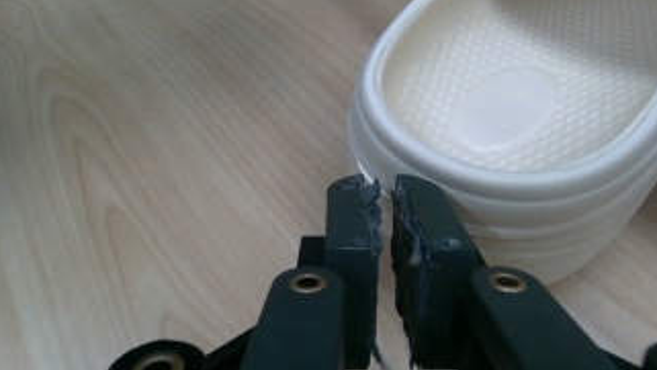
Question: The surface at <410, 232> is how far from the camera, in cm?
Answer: Its depth is about 8.4 centimeters.

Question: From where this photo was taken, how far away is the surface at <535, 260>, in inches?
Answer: Estimated at 4.4 inches.

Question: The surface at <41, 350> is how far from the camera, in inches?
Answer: About 6.4 inches.

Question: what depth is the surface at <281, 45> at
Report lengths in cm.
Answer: Somewhere near 23.3 centimeters.

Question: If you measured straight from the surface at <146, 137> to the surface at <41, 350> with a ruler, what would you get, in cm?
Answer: Best guess: 9.7 centimeters.

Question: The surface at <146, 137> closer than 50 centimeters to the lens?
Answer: yes

